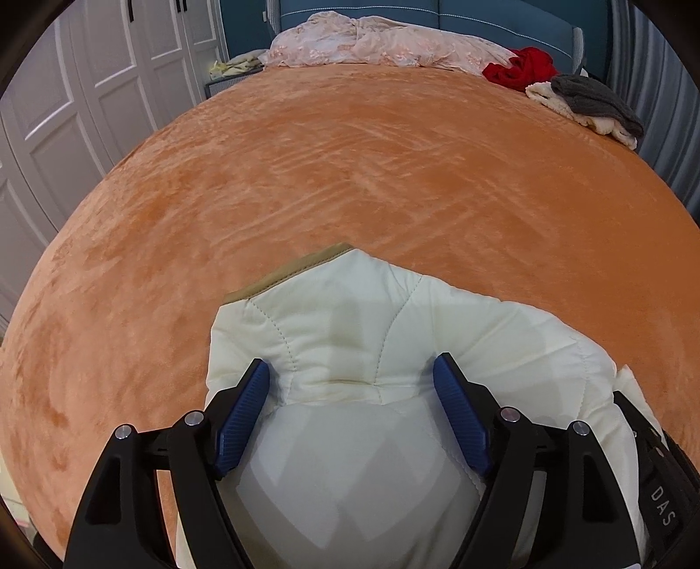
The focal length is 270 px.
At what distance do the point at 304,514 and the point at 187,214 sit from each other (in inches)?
10.10

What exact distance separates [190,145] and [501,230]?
0.453 metres

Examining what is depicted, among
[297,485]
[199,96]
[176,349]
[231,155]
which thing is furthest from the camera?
[199,96]

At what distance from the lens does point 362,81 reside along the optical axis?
1.786ft

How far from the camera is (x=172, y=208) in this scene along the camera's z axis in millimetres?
228

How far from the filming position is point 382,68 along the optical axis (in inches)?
27.74

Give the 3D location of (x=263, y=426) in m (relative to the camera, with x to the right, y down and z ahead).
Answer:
(-0.037, 0.056, 0.101)

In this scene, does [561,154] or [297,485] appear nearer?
[297,485]

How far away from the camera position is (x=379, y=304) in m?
0.120

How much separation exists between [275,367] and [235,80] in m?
1.762

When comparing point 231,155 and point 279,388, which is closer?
point 279,388

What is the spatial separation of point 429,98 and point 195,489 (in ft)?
2.032

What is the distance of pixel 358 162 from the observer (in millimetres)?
256

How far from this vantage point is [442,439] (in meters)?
0.097

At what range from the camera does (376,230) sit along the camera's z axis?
0.193 meters

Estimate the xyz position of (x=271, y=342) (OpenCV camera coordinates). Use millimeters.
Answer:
(-36, 22, 117)

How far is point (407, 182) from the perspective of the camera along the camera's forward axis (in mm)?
231
